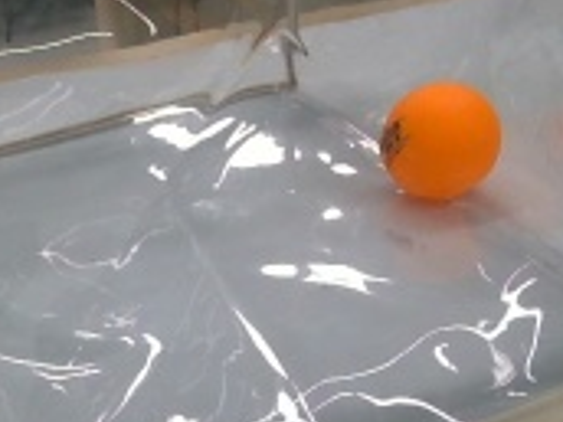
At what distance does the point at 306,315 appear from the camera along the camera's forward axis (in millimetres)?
222

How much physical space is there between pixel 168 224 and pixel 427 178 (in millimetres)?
96

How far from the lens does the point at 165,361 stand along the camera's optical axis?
20.4cm

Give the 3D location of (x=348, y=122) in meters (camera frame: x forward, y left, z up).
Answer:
(0.346, -0.030, 0.040)

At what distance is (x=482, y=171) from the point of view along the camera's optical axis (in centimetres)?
27.4

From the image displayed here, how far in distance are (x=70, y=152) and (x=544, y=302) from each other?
21.1 cm

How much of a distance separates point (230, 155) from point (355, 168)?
2.18 inches

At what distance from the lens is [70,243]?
259 mm

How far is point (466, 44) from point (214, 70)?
14.2cm

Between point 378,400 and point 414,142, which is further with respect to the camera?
point 414,142

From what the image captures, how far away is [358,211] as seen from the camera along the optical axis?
27.5cm

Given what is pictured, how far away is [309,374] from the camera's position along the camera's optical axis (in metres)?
0.201

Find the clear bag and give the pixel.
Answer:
(155, 358)

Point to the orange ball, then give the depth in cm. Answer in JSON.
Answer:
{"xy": [446, 142], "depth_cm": 26.5}

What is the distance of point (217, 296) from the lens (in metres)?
0.231

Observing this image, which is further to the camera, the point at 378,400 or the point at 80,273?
the point at 80,273

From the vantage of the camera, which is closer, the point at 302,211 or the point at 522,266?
the point at 522,266

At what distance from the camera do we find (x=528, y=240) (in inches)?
10.09

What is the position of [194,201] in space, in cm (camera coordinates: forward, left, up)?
(28.5, 3.5, 0.4)
